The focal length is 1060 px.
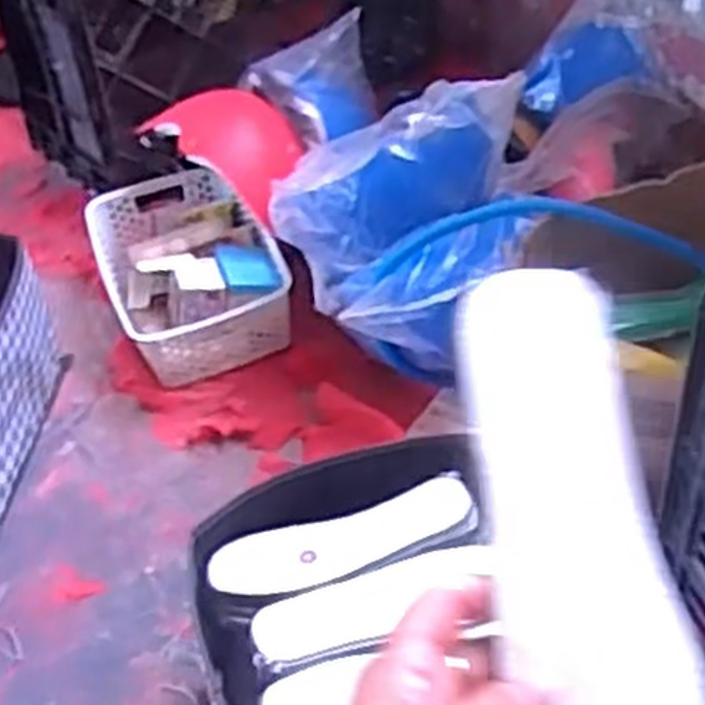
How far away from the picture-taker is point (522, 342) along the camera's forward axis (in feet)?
1.316

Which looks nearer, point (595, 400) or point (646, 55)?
point (595, 400)

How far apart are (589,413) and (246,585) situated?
0.515 metres

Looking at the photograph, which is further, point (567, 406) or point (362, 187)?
point (362, 187)

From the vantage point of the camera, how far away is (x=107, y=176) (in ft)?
4.682

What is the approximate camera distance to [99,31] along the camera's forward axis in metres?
1.302

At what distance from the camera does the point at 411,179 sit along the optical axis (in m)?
1.072

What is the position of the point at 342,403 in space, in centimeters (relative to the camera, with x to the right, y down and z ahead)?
(-0.9, 5.4, 112.9)

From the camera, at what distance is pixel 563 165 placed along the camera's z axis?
1.139 m

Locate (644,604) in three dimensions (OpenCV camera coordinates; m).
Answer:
(0.109, 0.094, 0.389)

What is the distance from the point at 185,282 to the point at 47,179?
46.7 cm

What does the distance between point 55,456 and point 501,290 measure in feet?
2.879

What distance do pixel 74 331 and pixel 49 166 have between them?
1.230 ft

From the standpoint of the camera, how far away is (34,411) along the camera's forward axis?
3.870 ft

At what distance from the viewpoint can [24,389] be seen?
115.0cm

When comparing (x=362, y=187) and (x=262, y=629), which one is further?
(x=362, y=187)

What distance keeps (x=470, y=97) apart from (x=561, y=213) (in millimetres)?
166

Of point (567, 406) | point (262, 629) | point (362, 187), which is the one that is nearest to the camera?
point (567, 406)

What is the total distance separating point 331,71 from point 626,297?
1.862ft

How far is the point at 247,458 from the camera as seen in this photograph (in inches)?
46.01

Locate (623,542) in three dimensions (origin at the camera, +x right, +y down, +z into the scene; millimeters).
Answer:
(102, 71, 392)

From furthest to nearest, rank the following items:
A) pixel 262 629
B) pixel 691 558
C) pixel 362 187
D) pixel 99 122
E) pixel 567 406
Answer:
pixel 99 122
pixel 362 187
pixel 262 629
pixel 691 558
pixel 567 406

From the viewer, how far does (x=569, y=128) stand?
1.197 m
